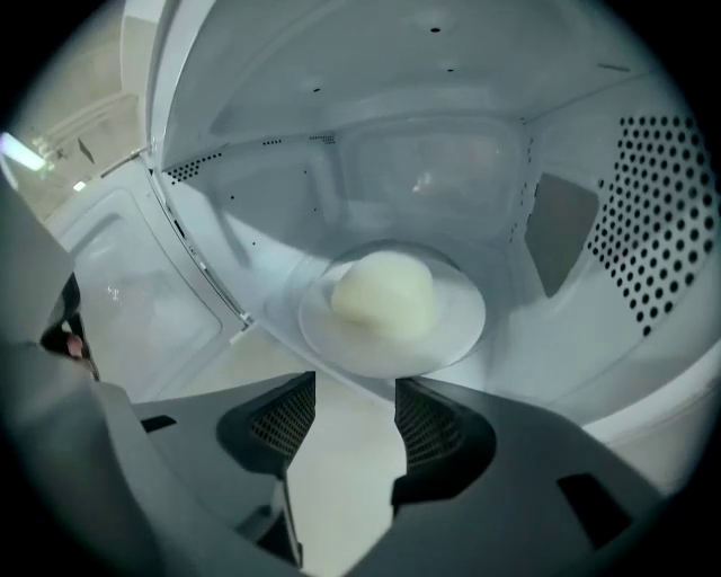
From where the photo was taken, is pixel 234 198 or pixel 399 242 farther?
pixel 399 242

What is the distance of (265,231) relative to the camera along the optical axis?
20.6 cm

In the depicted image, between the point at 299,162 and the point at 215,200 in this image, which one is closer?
the point at 215,200

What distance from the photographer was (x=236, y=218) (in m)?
0.17

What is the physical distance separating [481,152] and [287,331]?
1.091 feet

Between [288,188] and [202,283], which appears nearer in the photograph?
[202,283]

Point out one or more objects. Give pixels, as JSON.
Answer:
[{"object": "white plate", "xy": [457, 337]}, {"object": "pale round bun", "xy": [383, 296]}]

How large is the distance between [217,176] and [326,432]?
276mm

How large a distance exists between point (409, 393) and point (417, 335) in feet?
0.24

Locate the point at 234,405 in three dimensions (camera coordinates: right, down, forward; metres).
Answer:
(-0.045, 0.042, 0.046)

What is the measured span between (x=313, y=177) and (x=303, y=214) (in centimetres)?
6.4

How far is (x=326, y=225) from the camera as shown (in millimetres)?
297

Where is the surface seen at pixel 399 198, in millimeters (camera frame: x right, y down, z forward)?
(63, -145, 254)

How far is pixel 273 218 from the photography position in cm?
21.1

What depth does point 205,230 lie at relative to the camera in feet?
0.45

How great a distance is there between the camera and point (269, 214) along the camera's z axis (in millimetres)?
204

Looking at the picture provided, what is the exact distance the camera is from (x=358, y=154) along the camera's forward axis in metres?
0.24

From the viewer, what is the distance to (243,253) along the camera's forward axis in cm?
18.5
